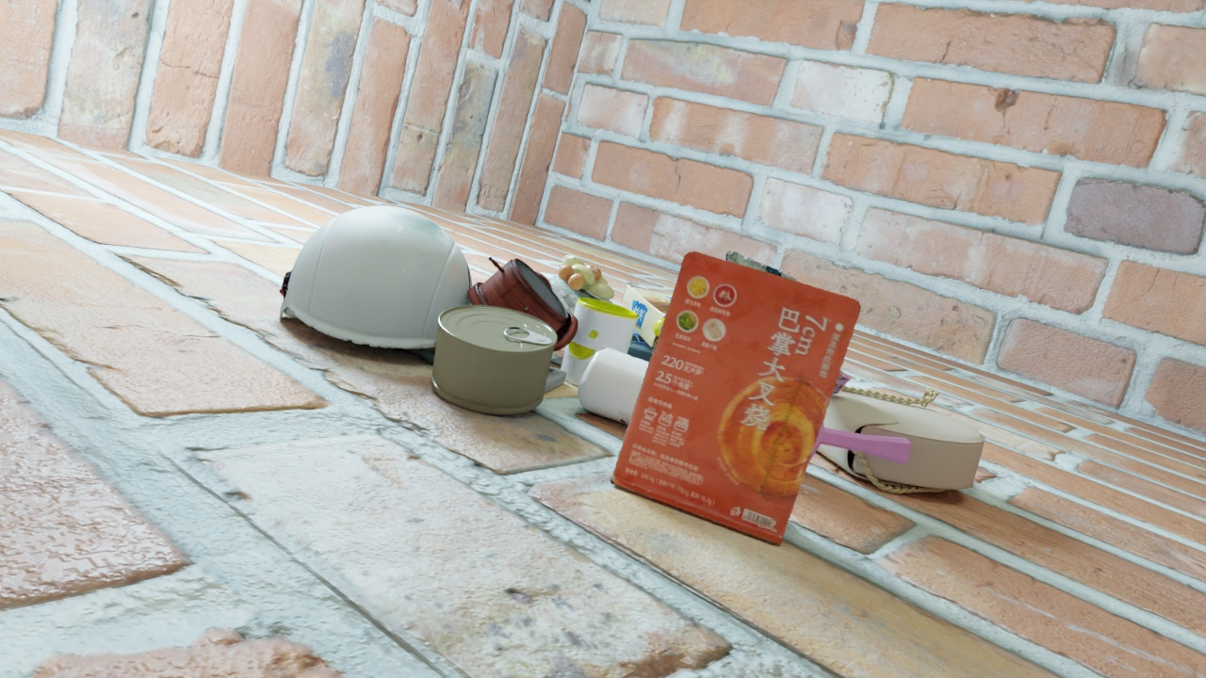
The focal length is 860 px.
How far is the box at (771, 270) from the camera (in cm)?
104.4
